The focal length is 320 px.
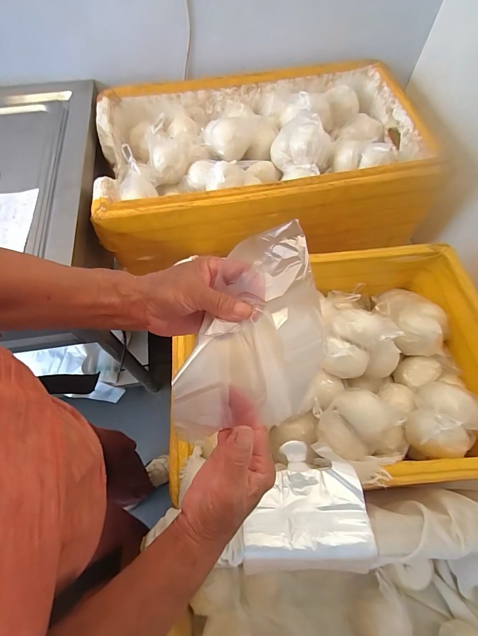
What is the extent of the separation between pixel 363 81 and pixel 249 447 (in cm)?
97.7

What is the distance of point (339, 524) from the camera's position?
412 mm

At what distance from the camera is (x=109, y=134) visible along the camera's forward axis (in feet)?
2.486

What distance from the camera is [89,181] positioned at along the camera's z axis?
0.729m

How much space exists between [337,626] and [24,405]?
672 mm

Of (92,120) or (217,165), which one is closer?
(217,165)

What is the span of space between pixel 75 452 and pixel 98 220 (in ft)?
1.489

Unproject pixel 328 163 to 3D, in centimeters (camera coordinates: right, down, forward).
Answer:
(20.8, -36.1, 73.7)

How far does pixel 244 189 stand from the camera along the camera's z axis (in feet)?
2.075

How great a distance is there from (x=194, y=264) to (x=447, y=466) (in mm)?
470

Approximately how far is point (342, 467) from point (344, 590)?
314 mm

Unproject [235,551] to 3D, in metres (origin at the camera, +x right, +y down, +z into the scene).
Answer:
(-0.004, 0.291, 0.394)

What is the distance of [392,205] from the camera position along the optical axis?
0.712 m

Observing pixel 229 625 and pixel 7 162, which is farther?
pixel 7 162

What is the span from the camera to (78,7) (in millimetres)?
798

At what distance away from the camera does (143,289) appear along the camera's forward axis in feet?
0.917

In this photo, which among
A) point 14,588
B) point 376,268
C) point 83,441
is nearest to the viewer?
point 14,588

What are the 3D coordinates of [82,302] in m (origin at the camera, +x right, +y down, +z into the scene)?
(-0.144, -0.014, 0.291)

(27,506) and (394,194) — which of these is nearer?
(27,506)

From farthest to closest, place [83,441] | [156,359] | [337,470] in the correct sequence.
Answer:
[156,359]
[337,470]
[83,441]

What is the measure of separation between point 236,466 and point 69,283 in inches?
8.67

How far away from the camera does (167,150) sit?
69.6 centimetres

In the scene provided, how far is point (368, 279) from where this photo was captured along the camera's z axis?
0.691 m
